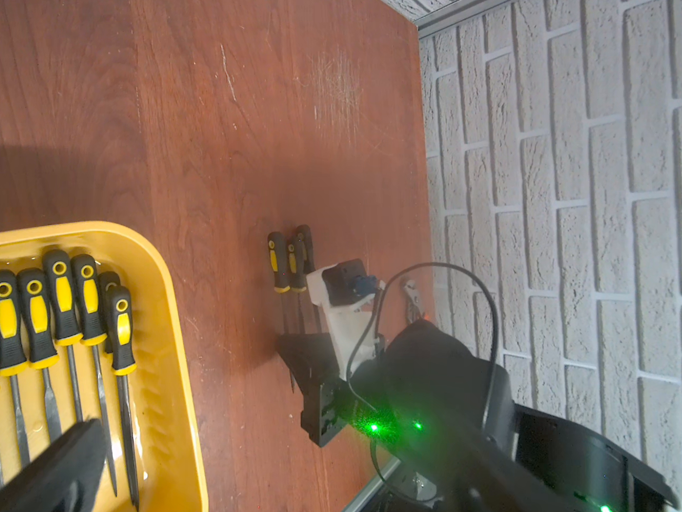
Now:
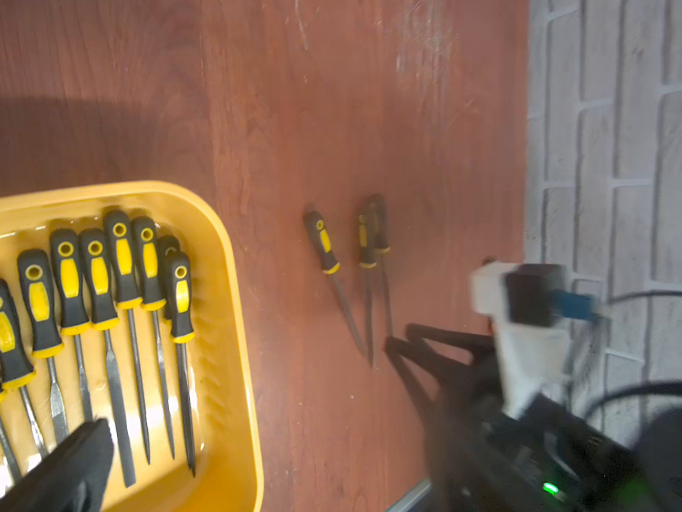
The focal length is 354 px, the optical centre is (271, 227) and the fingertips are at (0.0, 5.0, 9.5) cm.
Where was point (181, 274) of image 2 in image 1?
[122, 307]
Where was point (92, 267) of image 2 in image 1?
[31, 306]
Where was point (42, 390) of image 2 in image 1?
out of view
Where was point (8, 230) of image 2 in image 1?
out of view
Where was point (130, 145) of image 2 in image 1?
[70, 188]
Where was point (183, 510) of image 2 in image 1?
out of view
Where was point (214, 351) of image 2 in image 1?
[156, 380]
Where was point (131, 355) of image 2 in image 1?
[70, 393]
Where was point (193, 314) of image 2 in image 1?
[134, 346]
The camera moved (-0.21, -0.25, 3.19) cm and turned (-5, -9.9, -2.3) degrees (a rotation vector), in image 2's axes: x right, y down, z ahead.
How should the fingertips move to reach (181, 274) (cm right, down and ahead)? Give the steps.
Same point in image 1: (122, 307)
Lens distortion: small
With the camera's turn undone = (122, 307) rotated by (5, 9.9, 2.3) degrees = (189, 267)
Shift in x = 189 − 181 = 8 px, too small to triangulate
Estimated depth ≈ 24.6 cm
Right of the camera ≈ -6.3 cm
Down from the camera ≈ 3.1 cm
From the fingertips = (right, down, depth) − fingertips = (-6.3, 3.1, 24.6) − (0.0, 5.0, 9.5) = (-6.3, -1.9, 15.1) cm
Would the fingertips close on that exact spot? no
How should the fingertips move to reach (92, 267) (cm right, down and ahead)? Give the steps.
Same point in image 1: (31, 306)
Lens distortion: small
With the camera's turn undone = (31, 306) rotated by (5, 9.9, 2.3) degrees = (112, 261)
Shift in x = 112 − 92 = 20 px
Pixels from centre = 112 − 271 = -159 px
Depth = (focal length × move right − pixels from centre × move ahead) ÷ shift = (354 × (-0.21) − (-159) × 3.19) ÷ 20 = (-74.34 − (-507.21)) ÷ 20 = 432.87 ÷ 20 = 21.6 cm
Right of the camera = (x − centre x) × depth ÷ focal length = (92 − 271) × 21.6 ÷ 354 = -10.9 cm
Down from the camera = (y − centre y) × depth ÷ focal length = (267 − 227) × 21.6 ÷ 354 = 2.4 cm
From the fingertips = (right, down, depth) − fingertips = (-10.9, 2.4, 21.6) − (0.0, 5.0, 9.5) = (-10.9, -2.6, 12.1) cm
Would the fingertips close on that exact spot? no
